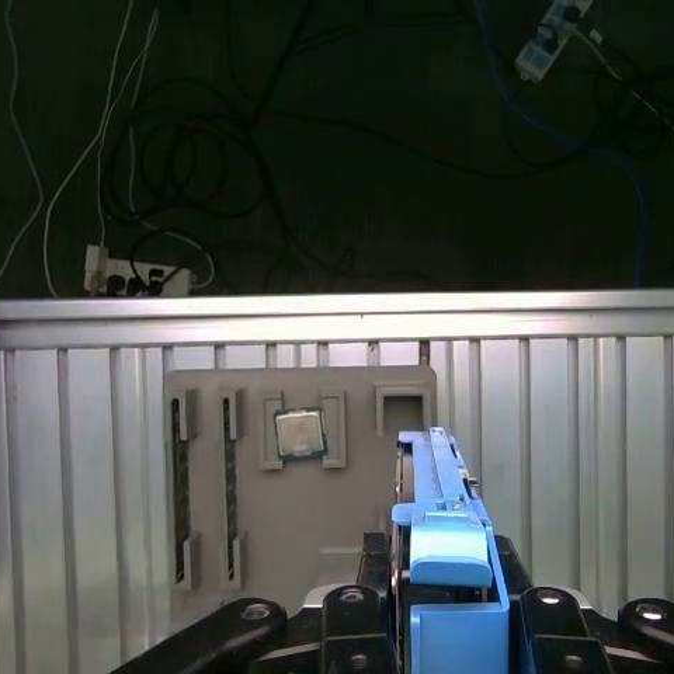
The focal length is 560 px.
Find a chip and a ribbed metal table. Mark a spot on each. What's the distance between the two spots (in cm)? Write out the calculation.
Chip: at (298, 434), depth ≈ 41.5 cm
Ribbed metal table: at (633, 450), depth ≈ 45.4 cm
Gap across the image ≈ 26.8 cm
Depth gap = 45.4 − 41.5 = 3.9 cm
Total distance = √(gap across the image² + depth gap²) = √(26.8² + 3.9²) = 27.1 cm
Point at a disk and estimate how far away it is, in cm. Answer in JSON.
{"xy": [444, 527], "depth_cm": 13.4}
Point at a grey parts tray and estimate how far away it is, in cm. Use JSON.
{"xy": [298, 479], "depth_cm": 42.6}
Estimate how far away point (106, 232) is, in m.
1.245
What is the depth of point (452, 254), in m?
1.285
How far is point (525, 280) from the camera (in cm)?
129.8
